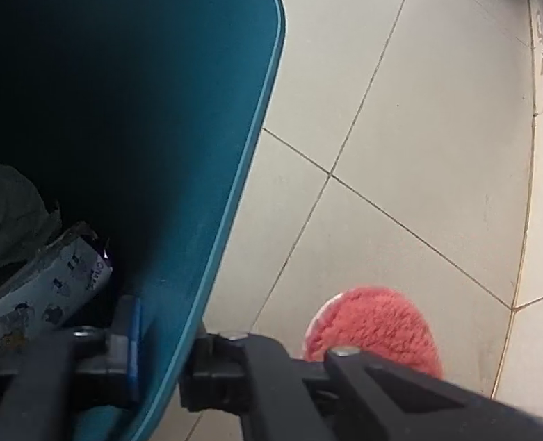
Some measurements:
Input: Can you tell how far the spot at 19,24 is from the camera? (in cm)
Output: That's 21.8 centimetres.
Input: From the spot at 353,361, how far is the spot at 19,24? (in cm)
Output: They're about 22.1 centimetres apart.
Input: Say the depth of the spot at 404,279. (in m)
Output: Its depth is about 0.518 metres.
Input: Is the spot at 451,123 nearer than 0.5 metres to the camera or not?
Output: No
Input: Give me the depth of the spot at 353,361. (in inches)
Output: Somewhere near 3.6 inches.
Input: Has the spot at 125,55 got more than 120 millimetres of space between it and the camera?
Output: Yes
